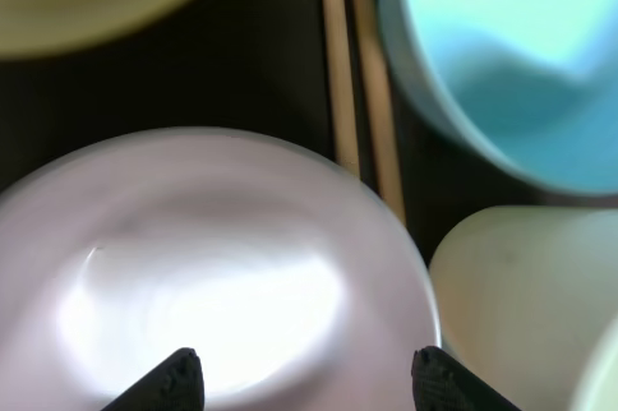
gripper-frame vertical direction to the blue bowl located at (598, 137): Up.
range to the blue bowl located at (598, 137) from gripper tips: 120 millimeters.
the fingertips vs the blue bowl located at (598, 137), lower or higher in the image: Lower.
